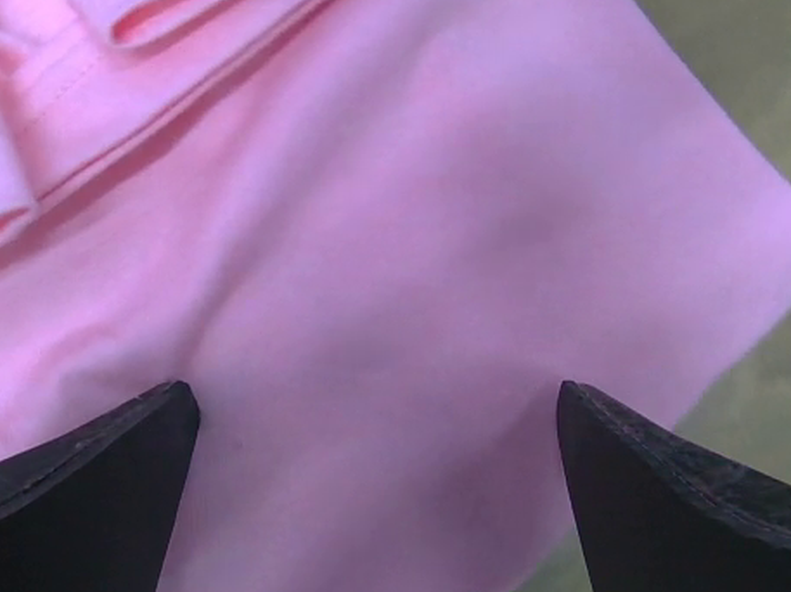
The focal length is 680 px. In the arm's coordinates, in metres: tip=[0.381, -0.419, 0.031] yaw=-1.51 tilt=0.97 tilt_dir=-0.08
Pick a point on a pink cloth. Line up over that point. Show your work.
Pink cloth: pixel (360, 167)
Where the gripper would land: (374, 396)
Offset right in the picture ≈ -0.004 m
Offset up in the picture ≈ 0.052 m
Picture right, in the arm's axes = (cos(yaw), sin(yaw)) = (cos(-1.51), sin(-1.51)) = (0.061, -0.998)
Picture up, in the arm's axes = (-sin(yaw), cos(yaw)) = (0.998, 0.061)
Move = offset right × picture right + offset up × picture up = -0.004 × (0.061, -0.998) + 0.052 × (0.998, 0.061) = (0.052, 0.007) m
Goal = tip + move = (0.381, -0.419) + (0.052, 0.007) = (0.433, -0.412) m
Distance to move = √(0.052² + 0.007²) = 0.052 m
Lined up before the move (within 0.02 m)? 0.052 ≥ 0.02, so no
